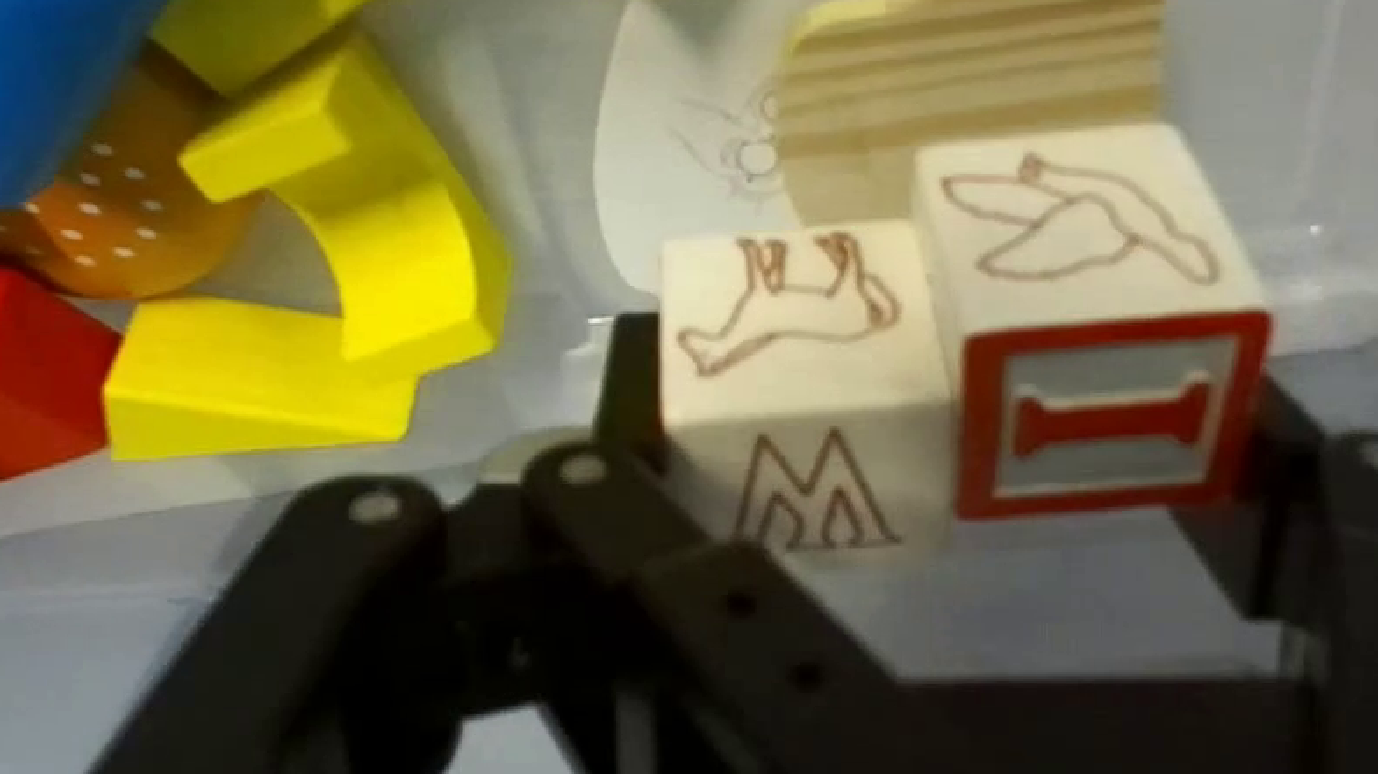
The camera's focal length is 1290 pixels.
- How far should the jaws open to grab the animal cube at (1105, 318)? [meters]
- Probably around 0.03 meters.
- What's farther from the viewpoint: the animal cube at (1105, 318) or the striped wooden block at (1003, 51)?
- the striped wooden block
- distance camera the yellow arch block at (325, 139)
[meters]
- Around 0.22 meters.
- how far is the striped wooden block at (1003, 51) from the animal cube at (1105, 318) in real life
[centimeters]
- Looks like 11 centimeters.
